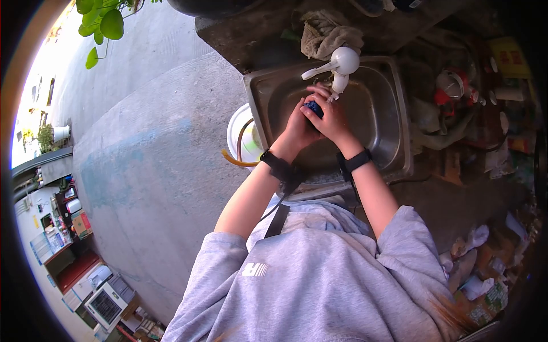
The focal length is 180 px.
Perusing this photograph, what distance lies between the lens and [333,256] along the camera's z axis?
0.223 meters

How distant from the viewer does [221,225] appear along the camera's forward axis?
0.947ft

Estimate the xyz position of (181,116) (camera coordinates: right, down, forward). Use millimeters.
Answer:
(-888, -465, 1337)

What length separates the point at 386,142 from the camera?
1.673 feet

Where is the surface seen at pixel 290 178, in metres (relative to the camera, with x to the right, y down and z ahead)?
(0.019, 0.020, 0.367)

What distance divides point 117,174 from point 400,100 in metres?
2.776

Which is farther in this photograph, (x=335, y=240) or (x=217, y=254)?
(x=335, y=240)

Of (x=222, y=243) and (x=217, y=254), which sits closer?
(x=217, y=254)

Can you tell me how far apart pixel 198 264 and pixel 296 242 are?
16.2 centimetres

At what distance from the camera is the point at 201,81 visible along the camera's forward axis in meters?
1.310

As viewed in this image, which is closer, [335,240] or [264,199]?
[335,240]

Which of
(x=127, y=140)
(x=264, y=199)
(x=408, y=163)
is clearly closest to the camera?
(x=264, y=199)

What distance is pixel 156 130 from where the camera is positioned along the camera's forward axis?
4.592 ft

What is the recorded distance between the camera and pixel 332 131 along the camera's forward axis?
332 mm

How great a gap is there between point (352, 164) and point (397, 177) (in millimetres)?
259

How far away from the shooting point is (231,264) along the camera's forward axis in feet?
0.749

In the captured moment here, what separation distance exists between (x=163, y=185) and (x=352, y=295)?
1.848 meters

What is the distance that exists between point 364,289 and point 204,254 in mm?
234

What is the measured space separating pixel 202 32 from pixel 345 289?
0.435m

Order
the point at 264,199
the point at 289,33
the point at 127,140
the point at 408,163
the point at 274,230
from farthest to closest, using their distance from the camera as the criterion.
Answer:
the point at 127,140
the point at 408,163
the point at 274,230
the point at 264,199
the point at 289,33

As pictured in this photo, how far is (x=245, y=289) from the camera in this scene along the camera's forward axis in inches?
7.05

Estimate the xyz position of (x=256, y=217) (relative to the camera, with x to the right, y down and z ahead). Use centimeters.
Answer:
(-4.7, 9.1, 32.4)

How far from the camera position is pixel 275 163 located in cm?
32.8
